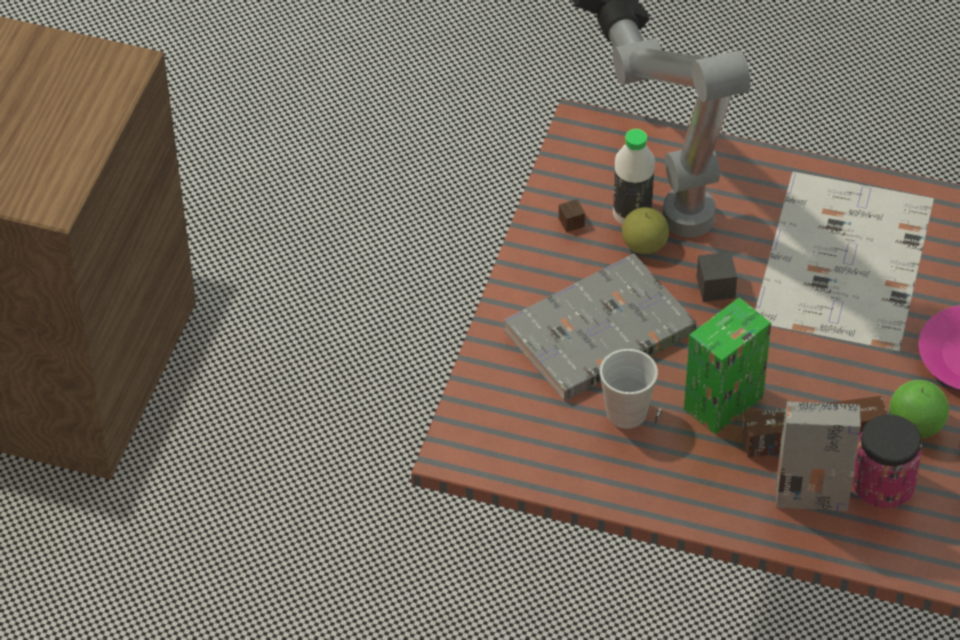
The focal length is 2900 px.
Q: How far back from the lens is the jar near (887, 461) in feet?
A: 12.5
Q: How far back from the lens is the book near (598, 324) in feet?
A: 13.3
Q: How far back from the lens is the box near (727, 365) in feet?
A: 12.7
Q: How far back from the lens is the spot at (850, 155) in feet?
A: 18.0
